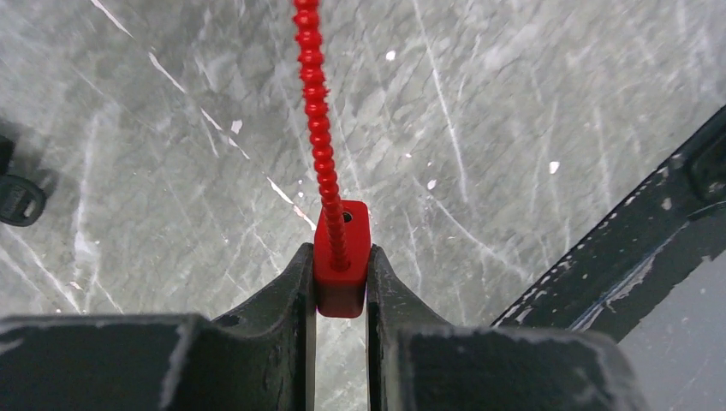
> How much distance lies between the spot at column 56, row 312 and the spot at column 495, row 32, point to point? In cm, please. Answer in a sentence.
As the crow flies, the spot at column 56, row 312 to the spot at column 495, row 32 is 35.0cm.
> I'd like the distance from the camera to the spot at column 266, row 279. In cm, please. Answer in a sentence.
The camera depth at the spot at column 266, row 279 is 26.3cm.
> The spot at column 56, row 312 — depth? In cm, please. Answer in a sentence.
The spot at column 56, row 312 has a depth from the camera of 23.5cm.
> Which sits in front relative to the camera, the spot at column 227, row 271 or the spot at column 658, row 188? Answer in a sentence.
When the spot at column 227, row 271 and the spot at column 658, row 188 are compared by distance to the camera, the closer is the spot at column 227, row 271.
